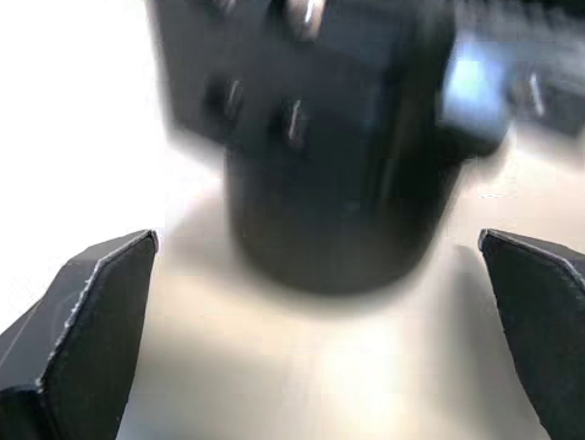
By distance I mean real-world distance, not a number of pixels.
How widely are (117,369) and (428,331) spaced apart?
0.194 ft

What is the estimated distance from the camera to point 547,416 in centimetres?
8.1

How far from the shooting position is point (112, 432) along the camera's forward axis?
76mm

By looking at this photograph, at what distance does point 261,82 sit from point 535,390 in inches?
2.77

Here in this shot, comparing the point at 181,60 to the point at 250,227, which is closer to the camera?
the point at 181,60

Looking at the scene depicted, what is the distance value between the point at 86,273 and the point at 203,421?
0.109ft

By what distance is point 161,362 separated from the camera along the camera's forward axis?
3.55 inches

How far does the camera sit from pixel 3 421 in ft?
0.18

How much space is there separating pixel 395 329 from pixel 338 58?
59 millimetres

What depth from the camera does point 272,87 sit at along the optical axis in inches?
2.51

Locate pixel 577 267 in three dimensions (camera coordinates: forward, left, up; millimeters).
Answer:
(74, -43, -7)

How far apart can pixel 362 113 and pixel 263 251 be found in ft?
0.16

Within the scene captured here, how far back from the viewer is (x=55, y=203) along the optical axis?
4.56 inches

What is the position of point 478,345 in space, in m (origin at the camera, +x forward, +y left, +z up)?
(0.096, -0.037, -0.025)

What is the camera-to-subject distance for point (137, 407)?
0.275ft

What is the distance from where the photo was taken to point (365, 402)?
8.8 cm

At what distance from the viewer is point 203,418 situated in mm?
84

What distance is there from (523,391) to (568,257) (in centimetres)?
2.9

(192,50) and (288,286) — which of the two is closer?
(192,50)

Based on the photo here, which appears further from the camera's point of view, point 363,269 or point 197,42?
point 363,269

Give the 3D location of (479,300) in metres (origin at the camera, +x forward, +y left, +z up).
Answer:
(0.103, -0.040, -0.017)
